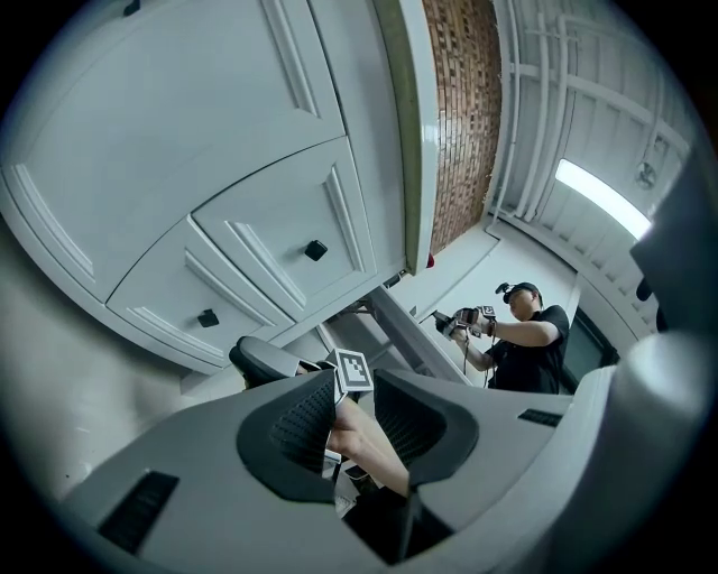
Query: How far back from the lens is the surface at <351, 335>? No need to be exact. Say it as you would aloud.
Result: one hundred twenty centimetres
Query: How far back from the lens is the surface at <433, 153>? No need to be exact. Say it as you would aloud.
Result: twenty-three centimetres
Query: How far back from the lens is the surface at <305, 425>? No need to be exact. Say it as you would aloud.
Result: seven centimetres
Query: How far back from the lens is the surface at <475, 247>? No need to be exact. Say it as you would aloud.
Result: one hundred fifty centimetres
Query: How far back from the lens is the surface at <459, 360>? No need to be exact. Say it as you would aloud.
Result: one hundred centimetres
